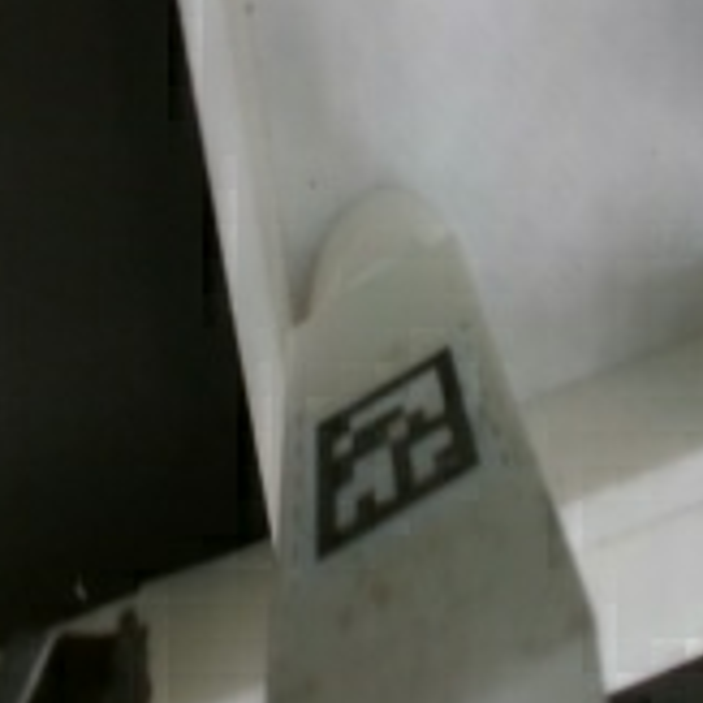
Please compute the straight-line distance between the point at x=79, y=618 and the point at x=442, y=472. [millimeters]
It comes to 109 mm.
Please compute the straight-line distance between the point at x=498, y=696 and the point at x=584, y=467. [millimeters]
It comes to 80 mm.
Please compute the straight-line distance between the point at x=109, y=532 and the point at x=355, y=666. [millimeters]
It comes to 103 mm.
Please compare the point at x=584, y=467 and the point at x=355, y=666 and say which is nearer to the camera.
The point at x=355, y=666 sits closer.
Distance of the point at x=489, y=295 from camera < 300 mm? Answer yes or no.
Yes.
How far is the point at x=79, y=618 from me, looking through this camera in millimeters?
159 mm from the camera.
the camera and the point at x=442, y=472 more than 50 mm apart? Answer yes or no.
Yes.
Tell me if the point at x=109, y=532 is beyond 70 mm from the camera. Answer yes or no.
Yes.
